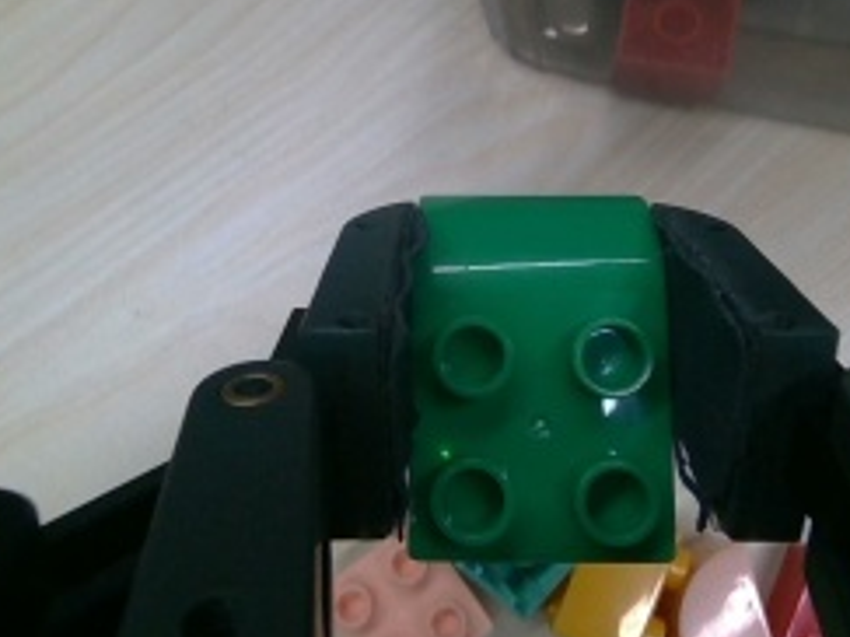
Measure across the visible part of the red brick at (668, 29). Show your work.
Physical span: about 2.8 cm
Opposite edges: (623, 22), (734, 39)
Span in the image = sqrt((734 - 623)^2 + (39 - 22)^2) = 112 px
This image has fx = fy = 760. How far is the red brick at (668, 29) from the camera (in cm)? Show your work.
Depth = focal length * physical span / span in the image = 760 * 2.8 / 112 = 19.0 cm
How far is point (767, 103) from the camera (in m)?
0.221
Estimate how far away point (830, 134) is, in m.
0.230
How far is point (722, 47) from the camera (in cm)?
19.6
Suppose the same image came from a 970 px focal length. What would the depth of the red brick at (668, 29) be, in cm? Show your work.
Depth = focal length * physical span / span in the image = 970 * 2.8 / 112 = 24.2 cm
